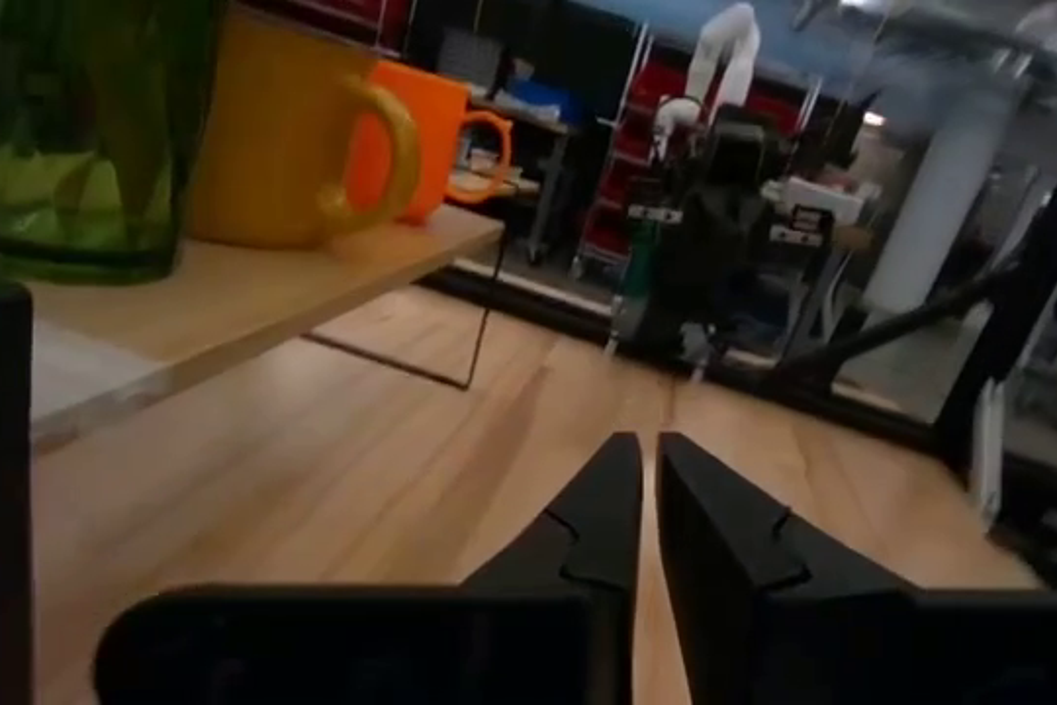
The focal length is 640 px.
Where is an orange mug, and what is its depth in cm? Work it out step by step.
Position in the image: (433, 96)
Edges: (433, 75), (464, 202)
Size in the image = √((464 − 433)² + (202 − 75)²) = 131 px
Real size ≈ 8.2 cm
Distance from the camera = focal length × real size / size in the image = 640 × 8.2 / 131 = 40.1 cm
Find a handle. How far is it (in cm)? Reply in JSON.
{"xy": [468, 196], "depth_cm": 42.5}
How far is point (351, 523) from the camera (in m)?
0.357
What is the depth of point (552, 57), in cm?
460.7
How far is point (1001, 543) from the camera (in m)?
0.587
